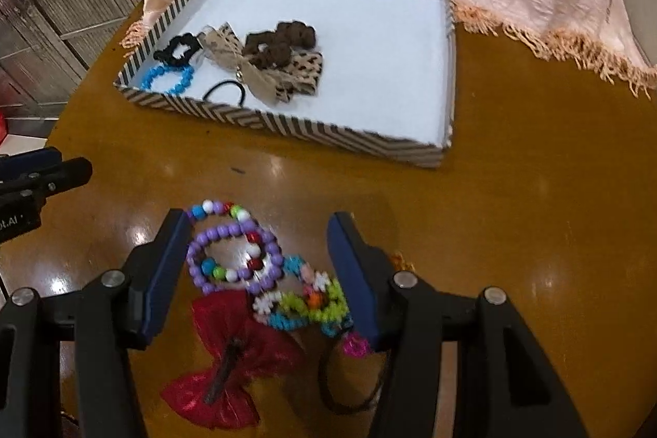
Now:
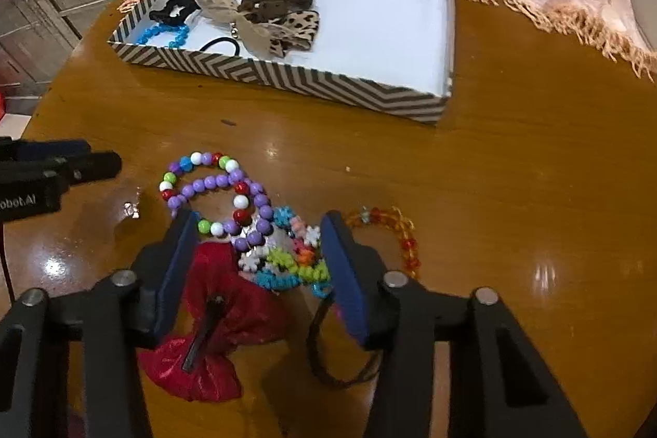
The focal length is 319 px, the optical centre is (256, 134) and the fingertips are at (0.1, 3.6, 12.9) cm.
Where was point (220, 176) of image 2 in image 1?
[232, 225]
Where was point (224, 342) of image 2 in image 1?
[242, 378]
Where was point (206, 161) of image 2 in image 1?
[218, 209]
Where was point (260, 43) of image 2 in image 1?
[266, 90]
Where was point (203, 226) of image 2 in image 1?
[218, 272]
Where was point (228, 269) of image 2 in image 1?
[244, 314]
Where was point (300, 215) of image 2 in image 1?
[309, 262]
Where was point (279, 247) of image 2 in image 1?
[290, 292]
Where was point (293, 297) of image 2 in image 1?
[305, 339]
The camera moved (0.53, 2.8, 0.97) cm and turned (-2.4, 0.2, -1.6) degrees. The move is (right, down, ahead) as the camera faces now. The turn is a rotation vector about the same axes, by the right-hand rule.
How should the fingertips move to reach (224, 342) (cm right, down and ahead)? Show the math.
In image 1: (242, 378)
Lens distortion: too large to triangulate
Depth by eye ≈ 15.9 cm
Right of the camera ≈ -1.9 cm
Down from the camera ≈ 12.3 cm
From the fingertips = (right, down, depth) - fingertips = (-1.9, 12.3, 15.9) - (0.1, 3.6, 12.9) = (-2.0, 8.7, 3.0) cm
Is that point where the fingertips would close? no
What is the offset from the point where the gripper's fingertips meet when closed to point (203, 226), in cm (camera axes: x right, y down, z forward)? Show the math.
In image 1: (218, 272)
Lens distortion: too large to triangulate
Depth by eye ≈ 20.6 cm
Right of the camera ≈ -3.5 cm
Down from the camera ≈ 6.1 cm
From the fingertips = (right, down, depth) - fingertips = (-3.5, 6.1, 20.6) - (0.1, 3.6, 12.9) = (-3.6, 2.5, 7.7) cm
Is that point where the fingertips would close? no
